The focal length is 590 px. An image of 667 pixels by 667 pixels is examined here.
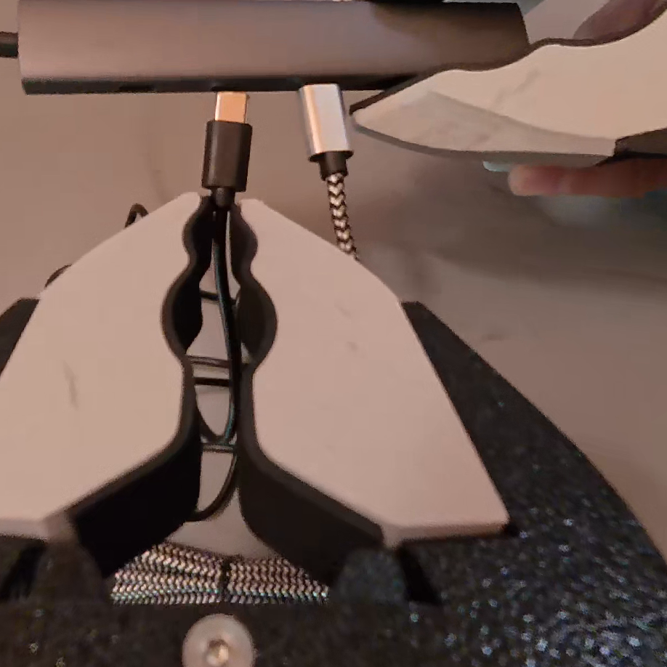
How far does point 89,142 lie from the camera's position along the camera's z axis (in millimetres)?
236

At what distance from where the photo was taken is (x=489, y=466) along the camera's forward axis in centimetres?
7.7

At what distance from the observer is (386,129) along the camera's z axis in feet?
0.46

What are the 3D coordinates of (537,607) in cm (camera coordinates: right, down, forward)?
(1.8, 2.5, 6.5)

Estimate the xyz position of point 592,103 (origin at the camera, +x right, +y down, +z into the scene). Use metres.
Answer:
(0.053, -0.050, 0.131)

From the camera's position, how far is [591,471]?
0.258ft

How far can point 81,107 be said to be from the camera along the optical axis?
23.8cm

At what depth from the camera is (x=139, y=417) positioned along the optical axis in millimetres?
73

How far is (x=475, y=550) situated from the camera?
69 mm

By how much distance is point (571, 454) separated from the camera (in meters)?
0.08

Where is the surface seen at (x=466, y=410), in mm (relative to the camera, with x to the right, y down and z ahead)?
(16, 9, 83)

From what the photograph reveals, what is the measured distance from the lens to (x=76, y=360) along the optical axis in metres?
0.08
